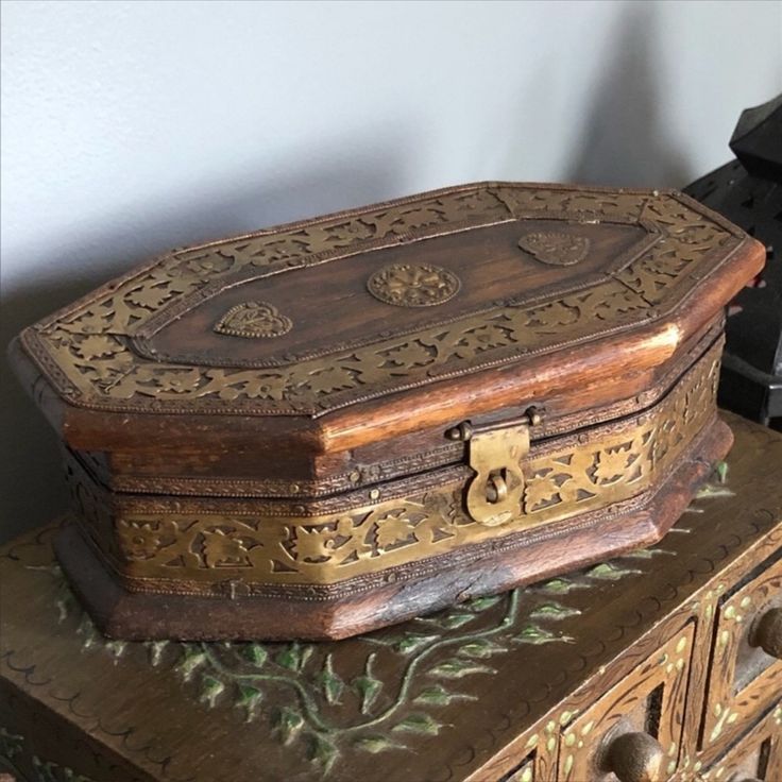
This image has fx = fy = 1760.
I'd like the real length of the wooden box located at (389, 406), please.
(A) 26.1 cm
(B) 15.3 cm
A
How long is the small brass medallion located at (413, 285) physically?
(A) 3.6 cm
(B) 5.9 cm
A
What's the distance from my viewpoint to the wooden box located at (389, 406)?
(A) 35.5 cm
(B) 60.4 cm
B
